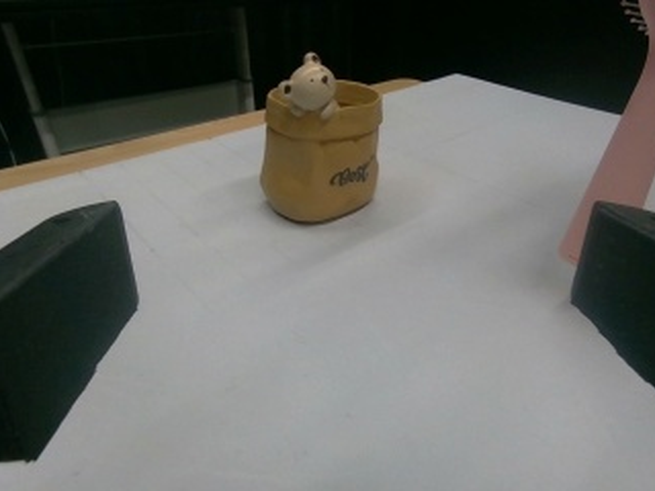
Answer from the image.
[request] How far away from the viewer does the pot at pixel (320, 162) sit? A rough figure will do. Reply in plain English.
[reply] The pot at pixel (320, 162) sits about 28 cm away.
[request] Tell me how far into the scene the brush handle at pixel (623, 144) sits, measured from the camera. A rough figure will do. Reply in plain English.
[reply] 20 cm, roughly.
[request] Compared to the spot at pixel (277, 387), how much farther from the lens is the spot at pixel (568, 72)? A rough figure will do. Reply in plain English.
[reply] The spot at pixel (568, 72) is 45 cm farther back.
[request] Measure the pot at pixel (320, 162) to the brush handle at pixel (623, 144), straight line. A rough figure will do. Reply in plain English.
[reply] The distance is about 16 cm.
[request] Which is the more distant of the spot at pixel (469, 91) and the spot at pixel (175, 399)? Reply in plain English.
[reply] The spot at pixel (469, 91) is the more distant one.
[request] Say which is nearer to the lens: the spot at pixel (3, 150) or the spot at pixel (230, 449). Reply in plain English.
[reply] Closer: the spot at pixel (230, 449)
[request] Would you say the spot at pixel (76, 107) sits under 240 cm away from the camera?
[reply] yes
